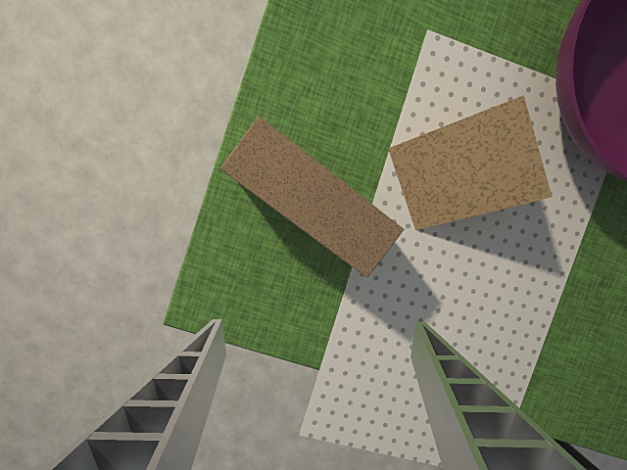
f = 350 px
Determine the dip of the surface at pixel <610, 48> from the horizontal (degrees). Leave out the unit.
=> 0
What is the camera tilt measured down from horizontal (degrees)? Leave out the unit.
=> 82
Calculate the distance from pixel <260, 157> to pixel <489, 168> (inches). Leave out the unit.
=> 7.0
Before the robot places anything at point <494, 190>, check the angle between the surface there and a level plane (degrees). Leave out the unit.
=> 36
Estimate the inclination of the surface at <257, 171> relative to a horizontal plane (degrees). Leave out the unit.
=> 0
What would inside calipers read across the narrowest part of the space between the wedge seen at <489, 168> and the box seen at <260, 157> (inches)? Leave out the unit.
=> 1.1
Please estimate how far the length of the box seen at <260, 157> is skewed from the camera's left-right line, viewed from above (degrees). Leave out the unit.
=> 37
